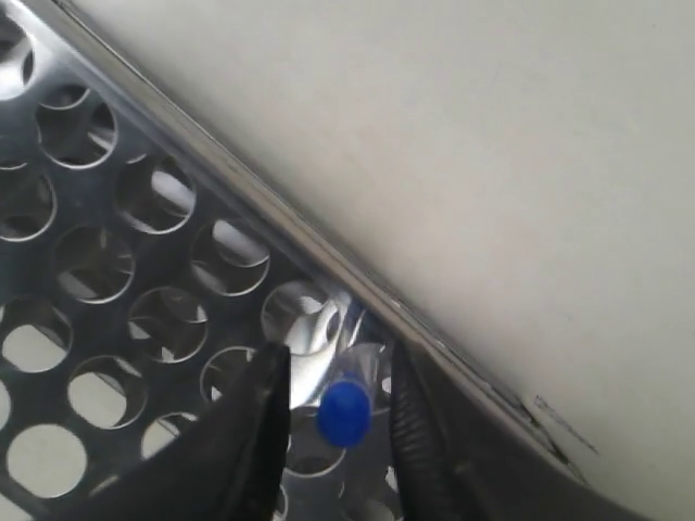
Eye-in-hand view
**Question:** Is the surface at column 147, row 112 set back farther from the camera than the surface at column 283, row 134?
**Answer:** No

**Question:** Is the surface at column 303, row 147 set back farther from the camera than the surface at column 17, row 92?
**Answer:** Yes

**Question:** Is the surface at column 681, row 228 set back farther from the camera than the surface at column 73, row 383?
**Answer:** Yes

